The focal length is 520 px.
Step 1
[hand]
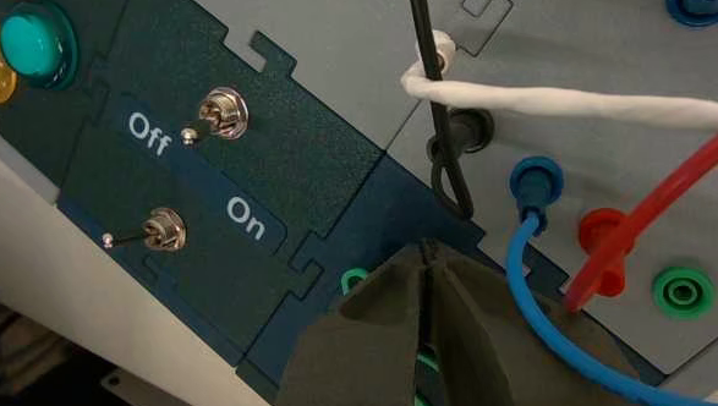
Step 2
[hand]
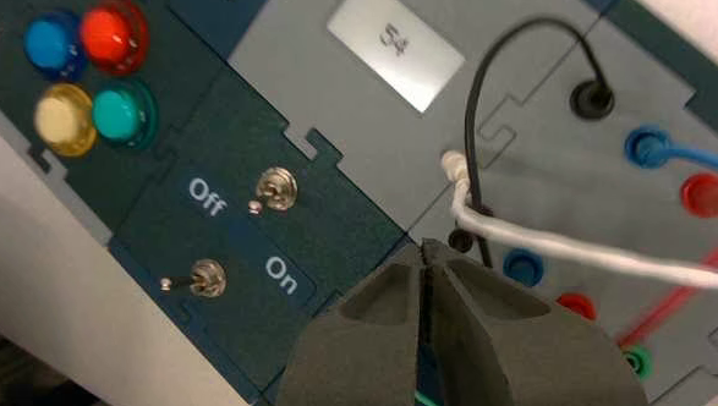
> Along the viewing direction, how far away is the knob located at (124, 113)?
22.3 cm.
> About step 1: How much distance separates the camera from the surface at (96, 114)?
19.3 cm.
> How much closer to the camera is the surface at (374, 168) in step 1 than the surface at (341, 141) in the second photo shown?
4.3 cm.
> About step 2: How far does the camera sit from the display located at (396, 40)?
18.3 cm.
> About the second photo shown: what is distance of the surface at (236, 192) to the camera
21.9 cm.
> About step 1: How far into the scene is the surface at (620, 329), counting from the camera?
14.0 cm.
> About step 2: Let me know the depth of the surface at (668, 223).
16.1 cm.
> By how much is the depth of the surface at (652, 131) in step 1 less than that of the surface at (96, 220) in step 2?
13.0 cm.
